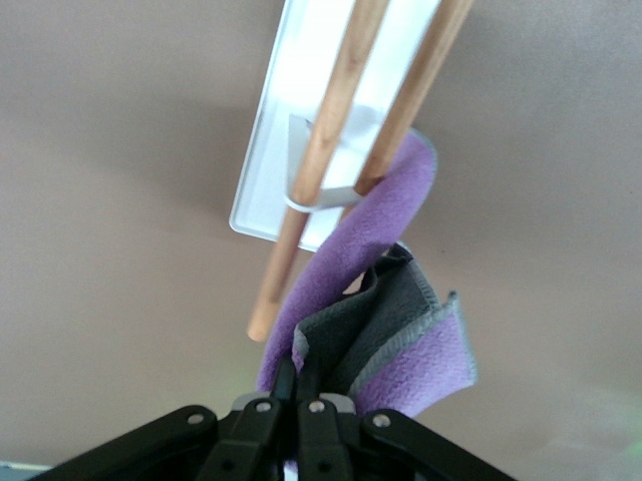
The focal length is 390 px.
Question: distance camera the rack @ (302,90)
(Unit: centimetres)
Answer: ~30.3 cm

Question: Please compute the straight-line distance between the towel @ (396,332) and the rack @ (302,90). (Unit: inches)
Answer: ~8.6 in

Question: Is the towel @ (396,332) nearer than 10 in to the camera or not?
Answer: Yes

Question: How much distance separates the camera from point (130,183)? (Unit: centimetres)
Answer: ~34.8 cm

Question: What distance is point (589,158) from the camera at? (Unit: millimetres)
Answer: ~343 mm

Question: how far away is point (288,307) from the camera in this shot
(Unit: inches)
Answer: ~6.7 in

